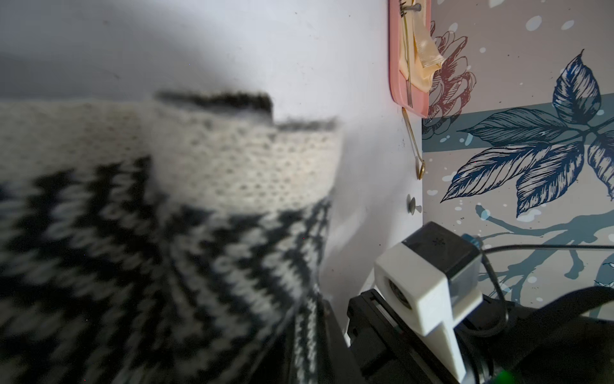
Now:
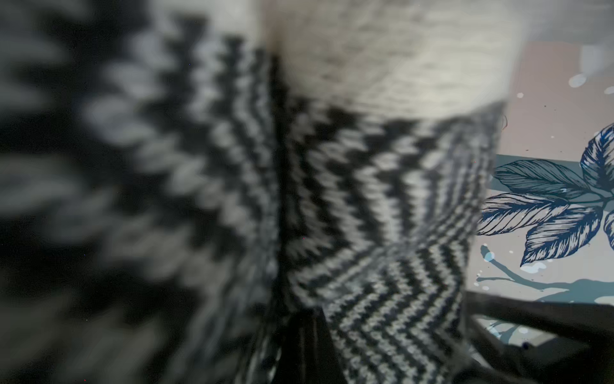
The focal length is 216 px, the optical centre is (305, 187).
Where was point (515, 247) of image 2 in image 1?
[508, 199]
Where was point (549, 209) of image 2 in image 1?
[532, 155]
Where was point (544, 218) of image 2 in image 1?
[530, 165]
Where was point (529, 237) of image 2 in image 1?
[519, 187]
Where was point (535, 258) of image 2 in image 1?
[529, 206]
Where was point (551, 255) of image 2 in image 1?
[543, 200]
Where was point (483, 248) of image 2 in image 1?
[477, 207]
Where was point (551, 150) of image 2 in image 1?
[523, 97]
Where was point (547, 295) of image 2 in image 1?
[547, 240]
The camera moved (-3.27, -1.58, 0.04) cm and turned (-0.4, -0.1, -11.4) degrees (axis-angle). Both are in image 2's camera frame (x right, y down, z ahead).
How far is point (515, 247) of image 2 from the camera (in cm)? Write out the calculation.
Match in image 1: (508, 199)
Lens distortion: small
Corrected for the turn = (508, 199) rotated by (0.4, 0.1, 11.4) degrees = (502, 237)
Shift in x = 502 - 515 = -13 px
Pixels from centre = 502 - 305 = 197 px
Depth = (focal length * move right - pixels from centre * move ahead) / shift = (216 * (-3.27) - 197 * 0.04) / (-13) = (-706.32 - 7.88) / (-13) = -714.2 / (-13) = 54.9 cm
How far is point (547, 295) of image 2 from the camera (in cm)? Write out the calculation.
Match in image 1: (547, 240)
Lens distortion: small, but non-square pixels can throw off triangulation
Estimated depth ~ 52.0 cm
